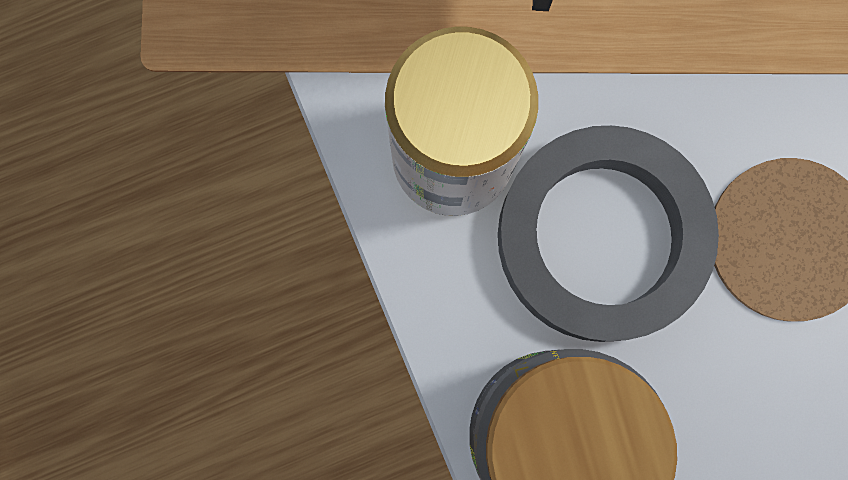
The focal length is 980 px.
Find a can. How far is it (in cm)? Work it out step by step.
Position in the image: (459, 118)
Endpoints: (387, 121), (535, 121)
Size in the image = 535 - 387 = 148 px
True size: about 6.3 cm
Distance = focal length * true size / size in the image = 980 * 6.3 / 148 = 41.7 cm
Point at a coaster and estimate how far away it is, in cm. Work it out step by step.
Position in the image: (785, 239)
Endpoints: (781, 158), (781, 319)
Size in the image = 319 - 158 = 161 px
True size: about 8.7 cm
Distance = focal length * true size / size in the image = 980 * 8.7 / 161 = 53.0 cm
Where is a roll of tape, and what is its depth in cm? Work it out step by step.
Position in the image: (675, 199)
Endpoints: (531, 158), (684, 311)
Size in the image = sqrt((684 - 531)^2 + (311 - 158)^2) = 216 px
True size: about 11.2 cm
Distance = focal length * true size / size in the image = 980 * 11.2 / 216 = 50.8 cm
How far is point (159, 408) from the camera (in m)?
1.359
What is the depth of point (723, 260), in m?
0.526
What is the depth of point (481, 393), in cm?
50.8
